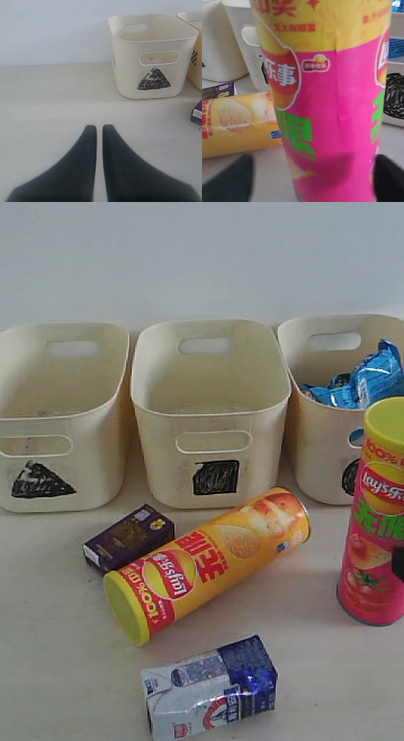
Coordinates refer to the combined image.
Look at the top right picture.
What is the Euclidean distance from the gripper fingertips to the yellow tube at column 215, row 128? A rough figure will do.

0.18 metres

